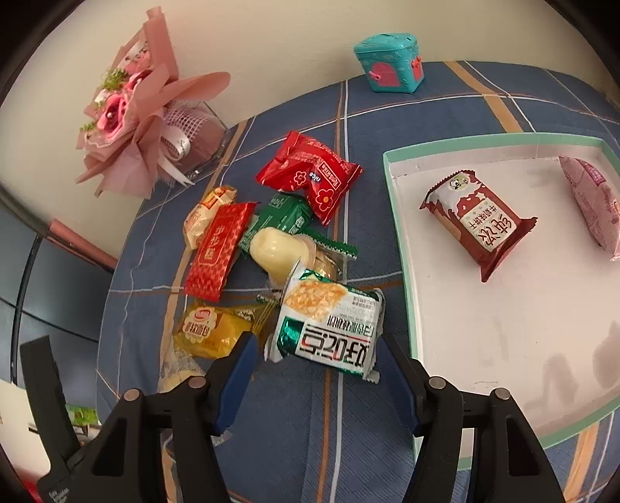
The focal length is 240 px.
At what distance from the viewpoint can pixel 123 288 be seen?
40.9cm

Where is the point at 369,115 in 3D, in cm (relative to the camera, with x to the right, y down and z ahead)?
(7.1, -20.4, 25.4)

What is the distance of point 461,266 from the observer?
147 millimetres

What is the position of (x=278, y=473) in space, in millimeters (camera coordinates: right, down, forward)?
(-29, 164, 141)

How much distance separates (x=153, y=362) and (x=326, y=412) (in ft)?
0.853

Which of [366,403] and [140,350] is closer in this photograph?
[366,403]

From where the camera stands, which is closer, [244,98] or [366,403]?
[366,403]

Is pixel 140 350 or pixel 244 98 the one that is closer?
pixel 140 350

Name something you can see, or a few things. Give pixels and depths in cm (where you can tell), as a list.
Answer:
- box (399, 231): 14.9 cm
- pink packet (593, 201)
- brown packet (476, 220): 12.9 cm

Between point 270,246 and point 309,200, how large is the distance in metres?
0.069

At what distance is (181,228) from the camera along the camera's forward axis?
1.162 ft

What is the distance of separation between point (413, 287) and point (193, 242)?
246mm

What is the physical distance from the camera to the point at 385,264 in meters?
0.178

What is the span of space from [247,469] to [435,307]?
8.19 inches

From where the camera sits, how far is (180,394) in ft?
0.208

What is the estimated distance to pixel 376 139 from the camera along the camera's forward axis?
230mm

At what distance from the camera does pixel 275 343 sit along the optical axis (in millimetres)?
138

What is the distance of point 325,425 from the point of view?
0.482 ft
